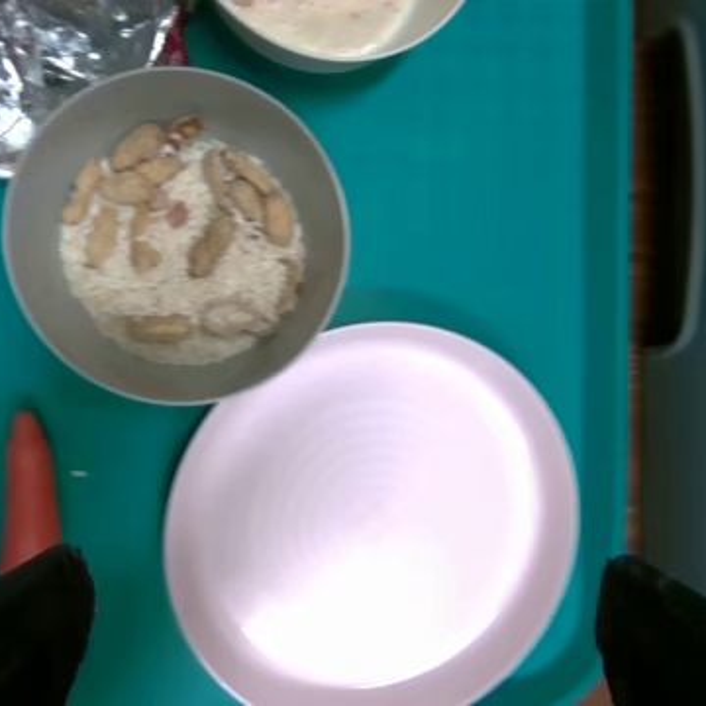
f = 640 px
<question>Right or left? Which way must the teal tray at (473, 130) be moved for it to appear horizontally centred in the photo? Format: JSON</question>
<answer>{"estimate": "left"}</answer>
<question>Is the scrap-filled bowl at (146, 97) more than 5 cm wide from edge to edge? Format: JSON</question>
<answer>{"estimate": true}</answer>
<question>Against the teal tray at (473, 130), is the scrap-filled bowl at (146, 97) positioned right or left in this shot? Format: JSON</question>
<answer>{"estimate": "left"}</answer>
